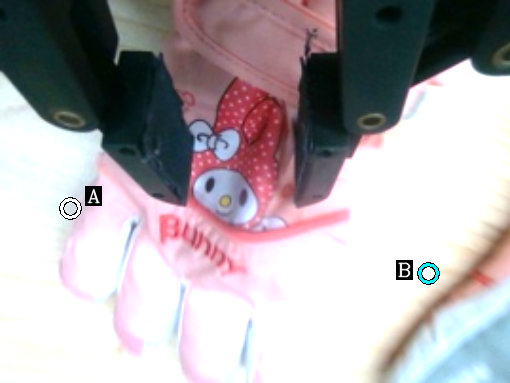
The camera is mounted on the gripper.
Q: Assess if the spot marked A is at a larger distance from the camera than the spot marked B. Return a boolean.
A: false
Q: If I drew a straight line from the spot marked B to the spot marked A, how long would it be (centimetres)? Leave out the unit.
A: 17.2
